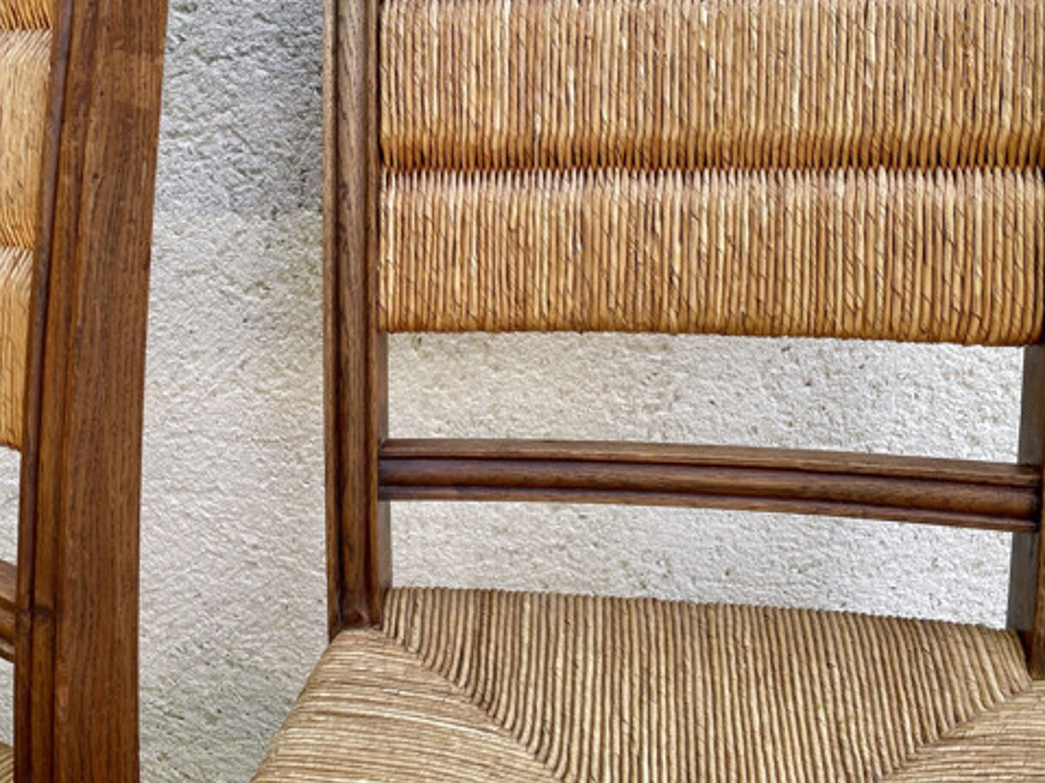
As seen in the photo, which lies farther from the camera: the horizontal wooden rail at (714,480) or the point at (214,461)? Tell me briefly. That would be the point at (214,461).
Is distance camera to the point at (854,269) smaller than 740 mm? Answer yes or no. No
dist the point at (854,269) to the horizontal wooden rail at (714,480) in millimeters? Tell me briefly. That's roughly 128 mm.
